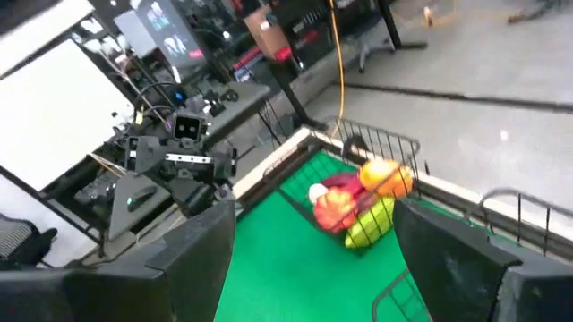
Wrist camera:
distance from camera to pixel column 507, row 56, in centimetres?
229.1 cm
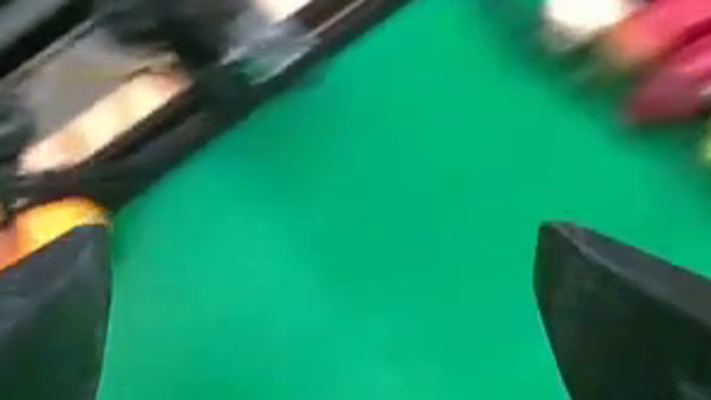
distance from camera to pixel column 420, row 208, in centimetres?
57.1 cm
